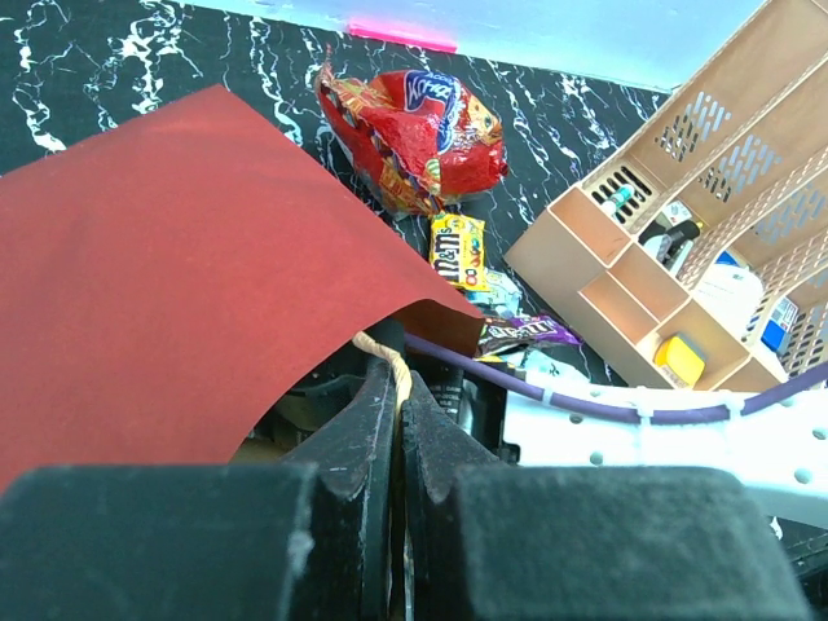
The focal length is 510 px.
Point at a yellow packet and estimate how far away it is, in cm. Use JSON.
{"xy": [456, 255], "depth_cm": 49.2}
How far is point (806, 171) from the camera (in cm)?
54.8
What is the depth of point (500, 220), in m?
0.589
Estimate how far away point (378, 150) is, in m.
0.459
